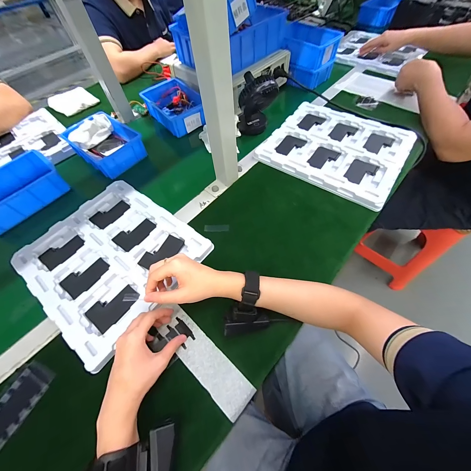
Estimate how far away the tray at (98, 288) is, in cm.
42.4
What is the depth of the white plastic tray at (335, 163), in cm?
53.7
